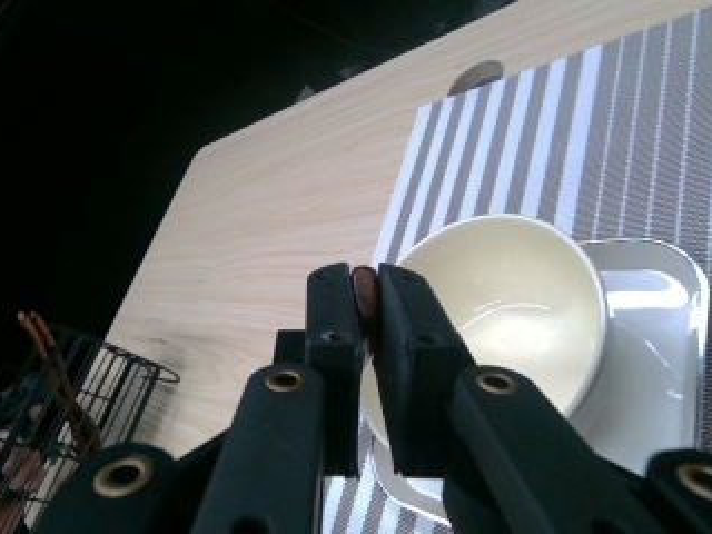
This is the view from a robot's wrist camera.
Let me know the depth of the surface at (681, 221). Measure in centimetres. around 25.3 centimetres
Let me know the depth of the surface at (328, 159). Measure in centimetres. around 50.5 centimetres
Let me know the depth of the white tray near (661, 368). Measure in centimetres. around 22.6 centimetres
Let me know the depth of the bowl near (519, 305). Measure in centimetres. around 26.3 centimetres
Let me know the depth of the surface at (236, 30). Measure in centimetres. around 142.2 centimetres
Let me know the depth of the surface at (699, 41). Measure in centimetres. around 29.3 centimetres
